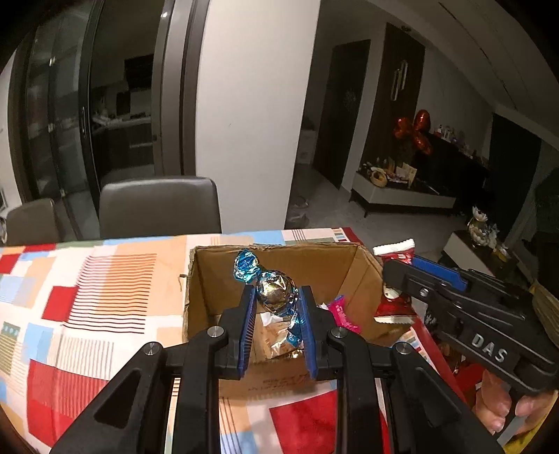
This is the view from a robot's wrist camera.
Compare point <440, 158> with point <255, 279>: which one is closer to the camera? Point <255, 279>.
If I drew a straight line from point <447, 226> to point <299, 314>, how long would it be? 347.9 centimetres.
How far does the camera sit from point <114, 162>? 241.0 centimetres.
